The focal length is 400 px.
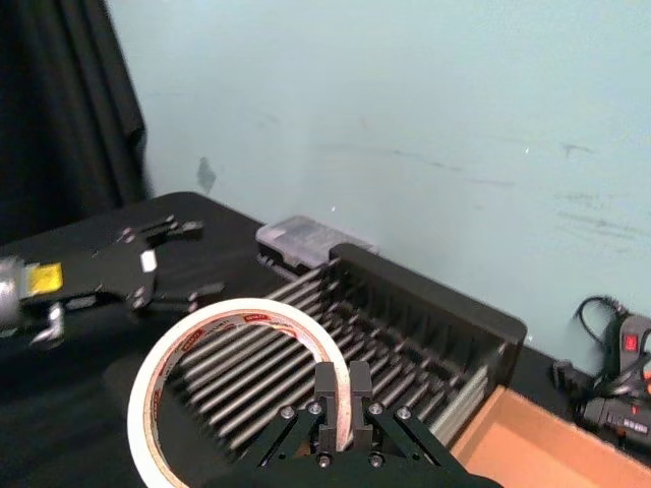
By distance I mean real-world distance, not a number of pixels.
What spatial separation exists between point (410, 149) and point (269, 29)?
272 millimetres

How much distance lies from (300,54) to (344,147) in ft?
0.441

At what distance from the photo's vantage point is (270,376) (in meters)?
0.386

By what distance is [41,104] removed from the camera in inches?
34.20

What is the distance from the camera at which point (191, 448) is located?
24.3 cm

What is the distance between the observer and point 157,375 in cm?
17.9

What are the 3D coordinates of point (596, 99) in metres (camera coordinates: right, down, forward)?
(0.212, -0.119, 0.313)

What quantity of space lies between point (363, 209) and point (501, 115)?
0.217 m

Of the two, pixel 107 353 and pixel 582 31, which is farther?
pixel 107 353

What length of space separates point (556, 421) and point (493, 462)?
0.196ft

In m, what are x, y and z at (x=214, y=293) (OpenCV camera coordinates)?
(-0.098, 0.037, 0.345)

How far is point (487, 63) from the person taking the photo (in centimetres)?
36.1

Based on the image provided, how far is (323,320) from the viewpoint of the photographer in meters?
0.459

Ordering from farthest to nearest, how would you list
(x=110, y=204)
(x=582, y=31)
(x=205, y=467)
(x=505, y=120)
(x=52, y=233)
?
(x=110, y=204) → (x=52, y=233) → (x=505, y=120) → (x=582, y=31) → (x=205, y=467)

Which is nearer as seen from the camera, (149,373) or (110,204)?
(149,373)

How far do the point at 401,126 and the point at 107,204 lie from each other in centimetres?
78.8

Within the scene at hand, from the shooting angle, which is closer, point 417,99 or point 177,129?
point 417,99

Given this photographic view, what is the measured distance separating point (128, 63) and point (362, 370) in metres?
0.964

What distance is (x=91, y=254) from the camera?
13.51 inches

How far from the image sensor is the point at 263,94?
59.9cm

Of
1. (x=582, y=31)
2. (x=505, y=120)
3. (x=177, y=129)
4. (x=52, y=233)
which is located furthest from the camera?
(x=177, y=129)

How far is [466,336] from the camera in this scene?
358mm

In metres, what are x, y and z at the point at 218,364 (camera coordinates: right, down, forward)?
(-0.104, 0.109, 0.380)
